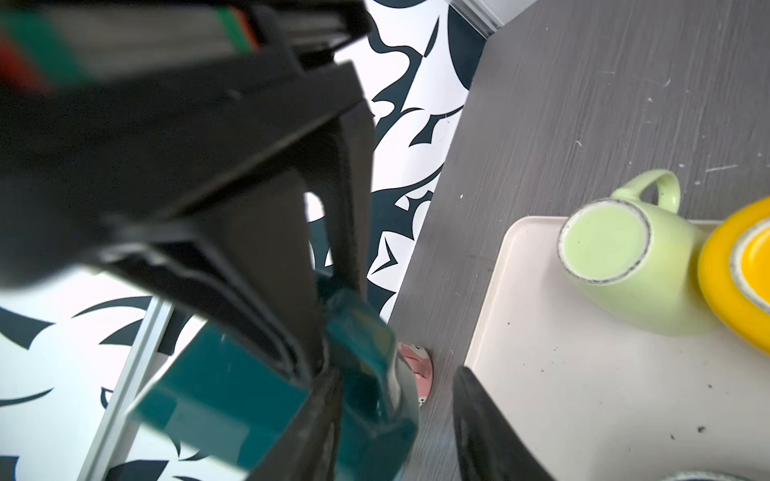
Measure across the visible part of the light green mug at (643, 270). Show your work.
Real span ≈ 11.3 cm
Opposite edges: (608, 198), (675, 335)
Span in pixels = sqrt((675 - 608)^2 + (335 - 198)^2) = 153 px
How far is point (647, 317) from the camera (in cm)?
18.5
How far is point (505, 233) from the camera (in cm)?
39.6
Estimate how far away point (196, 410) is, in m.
0.087
